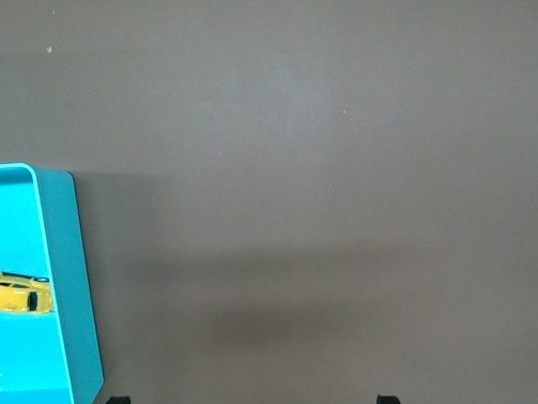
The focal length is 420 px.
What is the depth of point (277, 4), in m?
0.493
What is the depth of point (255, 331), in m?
0.577
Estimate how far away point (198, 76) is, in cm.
50.8
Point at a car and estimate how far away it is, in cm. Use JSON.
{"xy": [11, 292], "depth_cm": 52.1}
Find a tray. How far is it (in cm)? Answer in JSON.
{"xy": [74, 297], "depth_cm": 50.6}
